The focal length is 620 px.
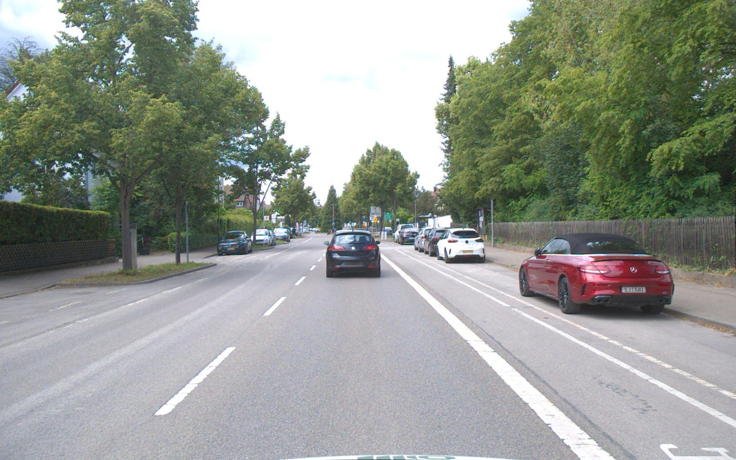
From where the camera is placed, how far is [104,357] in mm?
7573

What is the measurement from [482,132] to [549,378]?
113 ft

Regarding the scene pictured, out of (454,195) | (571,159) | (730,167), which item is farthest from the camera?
(454,195)

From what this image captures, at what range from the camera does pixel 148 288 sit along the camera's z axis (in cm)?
1762

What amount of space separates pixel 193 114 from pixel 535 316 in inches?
511

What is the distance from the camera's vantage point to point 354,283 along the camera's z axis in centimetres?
1720

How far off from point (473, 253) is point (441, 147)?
36.5 meters

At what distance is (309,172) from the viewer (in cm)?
4953

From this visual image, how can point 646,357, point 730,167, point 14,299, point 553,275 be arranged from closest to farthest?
1. point 646,357
2. point 553,275
3. point 14,299
4. point 730,167

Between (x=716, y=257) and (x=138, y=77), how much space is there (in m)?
17.3

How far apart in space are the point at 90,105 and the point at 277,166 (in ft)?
111

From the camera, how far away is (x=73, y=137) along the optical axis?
1748cm

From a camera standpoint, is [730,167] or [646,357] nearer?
[646,357]

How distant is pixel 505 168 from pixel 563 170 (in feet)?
22.5

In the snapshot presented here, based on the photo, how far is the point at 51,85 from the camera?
18.6 metres

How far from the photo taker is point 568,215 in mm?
25193

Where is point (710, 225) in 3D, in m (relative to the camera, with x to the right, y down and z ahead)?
(8.08, -0.01, 14.86)

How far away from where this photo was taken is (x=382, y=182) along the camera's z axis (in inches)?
2567

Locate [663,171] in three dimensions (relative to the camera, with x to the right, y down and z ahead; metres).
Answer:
(8.25, -1.50, 17.66)

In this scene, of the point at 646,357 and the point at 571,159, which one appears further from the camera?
the point at 571,159

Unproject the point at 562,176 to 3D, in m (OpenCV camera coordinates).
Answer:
(7.99, -2.00, 26.18)

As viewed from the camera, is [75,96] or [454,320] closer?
[454,320]

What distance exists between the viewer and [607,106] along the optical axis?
64.9ft
